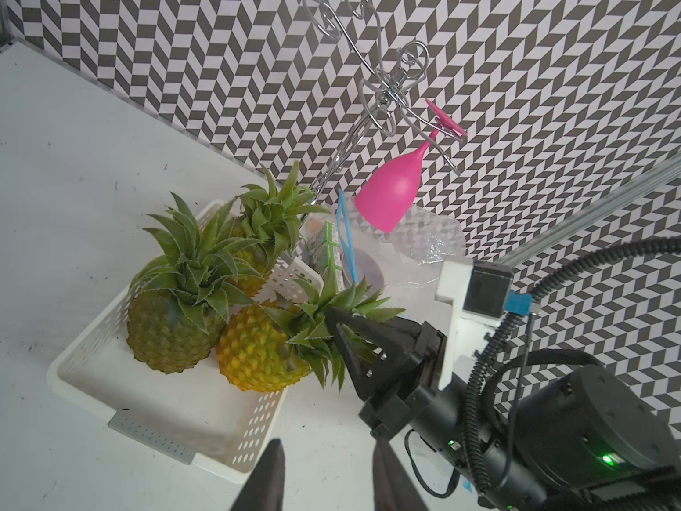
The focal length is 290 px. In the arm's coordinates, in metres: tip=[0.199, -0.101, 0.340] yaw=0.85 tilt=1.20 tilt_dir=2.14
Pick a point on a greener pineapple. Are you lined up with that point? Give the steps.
Greener pineapple: at (273, 209)
Spot straight below the gripper: (132, 491)
Error right in the image ≈ 0.045 m
Error up in the image ≈ 0.268 m
Image right, in the arm's axes = (cos(yaw), sin(yaw)) = (cos(0.85), sin(0.85)) = (0.660, 0.751)
Image up, in the arm's axes = (-sin(yaw), cos(yaw)) = (-0.751, 0.660)
Move = error right × image right + error up × image up = 0.045 × (0.660, 0.751) + 0.268 × (-0.751, 0.660) = (-0.172, 0.211) m
Target = tip + move = (0.199, -0.101) + (-0.172, 0.211) = (0.027, 0.110) m
Distance to move = √((-0.172)² + 0.211²) = 0.272 m
Lined up (within 0.02 m)? 0.272 ≥ 0.02, so no
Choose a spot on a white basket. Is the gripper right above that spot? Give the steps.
White basket: at (188, 414)
Spot straight below the gripper: (132, 491)
Error right in the image ≈ 0.037 m
Error up in the image ≈ 0.074 m
Image right, in the arm's axes = (cos(yaw), sin(yaw)) = (cos(0.85), sin(0.85)) = (0.660, 0.751)
Image up, in the arm's axes = (-sin(yaw), cos(yaw)) = (-0.751, 0.660)
Move = error right × image right + error up × image up = 0.037 × (0.660, 0.751) + 0.074 × (-0.751, 0.660) = (-0.031, 0.077) m
Target = tip + move = (0.199, -0.101) + (-0.031, 0.077) = (0.168, -0.024) m
Distance to move = √((-0.031)² + 0.077²) = 0.083 m
Lined up (within 0.02 m)? 0.083 ≥ 0.02, so no
